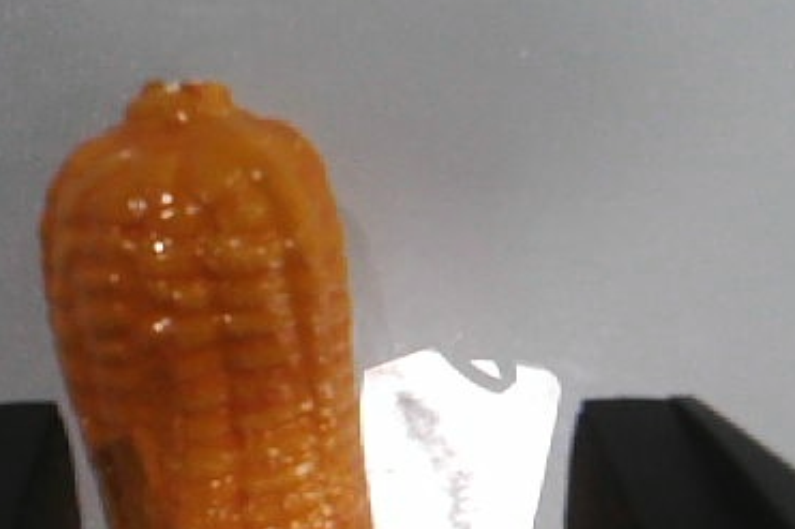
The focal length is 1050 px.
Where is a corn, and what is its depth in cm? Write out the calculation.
Position in the image: (189, 228)
Edge pixels: (85, 433), (357, 399)
Size in pixels = sqrt((357 - 85)^2 + (433 - 399)^2) = 274 px
Real size ≈ 3.7 cm
Depth = focal length * real size / size in pixels = 1050 * 3.7 / 274 = 14.2 cm
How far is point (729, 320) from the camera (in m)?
0.182
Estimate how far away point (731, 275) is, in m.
0.181
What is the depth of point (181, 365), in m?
0.136
